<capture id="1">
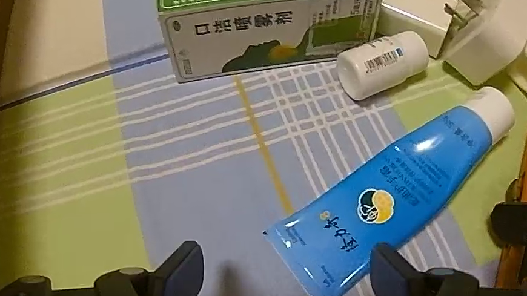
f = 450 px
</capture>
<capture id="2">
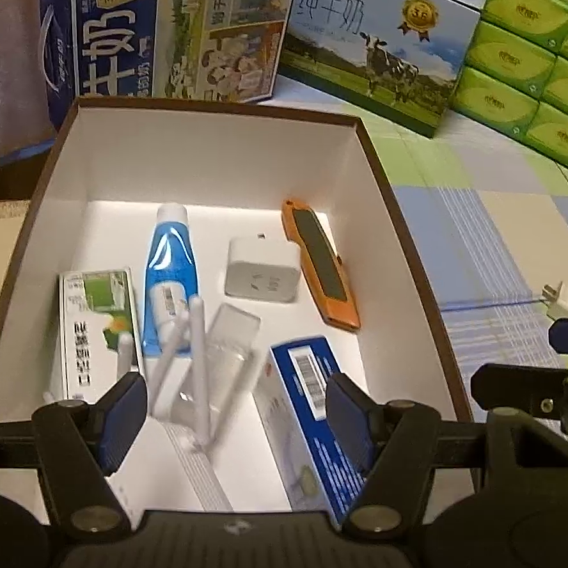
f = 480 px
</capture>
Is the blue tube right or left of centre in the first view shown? Right
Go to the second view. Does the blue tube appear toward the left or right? Left
